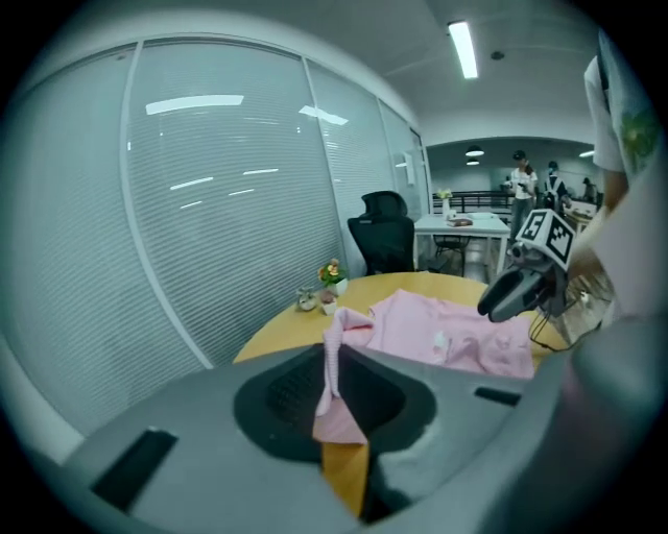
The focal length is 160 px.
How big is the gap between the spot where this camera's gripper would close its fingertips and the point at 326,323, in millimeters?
445

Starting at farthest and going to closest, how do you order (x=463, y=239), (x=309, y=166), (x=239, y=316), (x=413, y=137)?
(x=413, y=137)
(x=463, y=239)
(x=309, y=166)
(x=239, y=316)

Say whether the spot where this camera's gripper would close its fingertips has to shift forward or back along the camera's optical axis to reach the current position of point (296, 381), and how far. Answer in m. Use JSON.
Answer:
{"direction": "back", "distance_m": 0.039}

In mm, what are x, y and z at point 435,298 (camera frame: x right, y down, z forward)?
(360, 112, 486)

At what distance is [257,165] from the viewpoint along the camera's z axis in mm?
677

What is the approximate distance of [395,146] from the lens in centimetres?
168.6

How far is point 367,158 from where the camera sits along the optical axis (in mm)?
1287

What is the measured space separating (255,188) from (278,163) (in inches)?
8.08

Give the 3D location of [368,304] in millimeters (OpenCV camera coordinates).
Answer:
(140, 143, 583)

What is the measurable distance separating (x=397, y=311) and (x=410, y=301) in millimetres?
71

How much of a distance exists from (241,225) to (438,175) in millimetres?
4311

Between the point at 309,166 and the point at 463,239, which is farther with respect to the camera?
the point at 463,239

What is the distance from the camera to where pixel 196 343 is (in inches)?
21.69

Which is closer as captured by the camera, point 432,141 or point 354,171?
point 354,171

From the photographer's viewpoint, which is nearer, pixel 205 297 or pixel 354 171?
pixel 205 297

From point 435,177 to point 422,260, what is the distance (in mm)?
2315

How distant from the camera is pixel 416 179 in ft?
7.797

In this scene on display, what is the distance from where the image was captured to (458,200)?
9.743 ft

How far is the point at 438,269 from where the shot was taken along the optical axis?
941 millimetres

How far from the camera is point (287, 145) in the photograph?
2.506ft

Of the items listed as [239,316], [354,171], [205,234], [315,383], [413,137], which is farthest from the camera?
[413,137]

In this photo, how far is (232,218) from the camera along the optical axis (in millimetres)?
644

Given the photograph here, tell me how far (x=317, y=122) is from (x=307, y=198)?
586mm

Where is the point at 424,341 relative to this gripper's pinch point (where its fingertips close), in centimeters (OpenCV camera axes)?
(23.3, 14.4, 24.6)

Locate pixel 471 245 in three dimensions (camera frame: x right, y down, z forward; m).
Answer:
(2.781, -0.423, 2.539)

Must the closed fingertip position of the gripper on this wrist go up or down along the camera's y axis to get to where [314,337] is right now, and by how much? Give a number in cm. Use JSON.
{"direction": "down", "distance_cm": 17.4}

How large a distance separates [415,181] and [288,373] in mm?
3070
